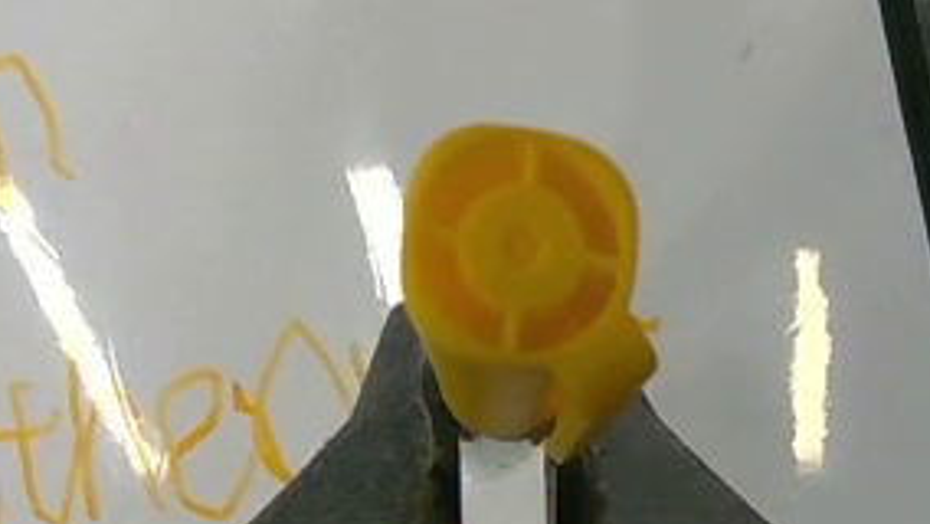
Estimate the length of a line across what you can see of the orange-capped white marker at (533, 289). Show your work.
Real size ≈ 1.4 cm
Endpoints: (403, 302), (638, 279)
Apparent size = √((638 - 403)² + (302 - 279)²) = 236 px
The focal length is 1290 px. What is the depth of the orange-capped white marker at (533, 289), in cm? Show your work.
Distance from the camera = focal length × real size / apparent size = 1290 × 1.4 / 236 = 7.7 cm
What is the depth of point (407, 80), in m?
0.262
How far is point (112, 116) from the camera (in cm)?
28.2
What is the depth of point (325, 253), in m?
0.274
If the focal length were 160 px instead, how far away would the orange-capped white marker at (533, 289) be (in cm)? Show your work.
Distance from the camera = focal length × real size / apparent size = 160 × 1.4 / 236 = 0.9 cm
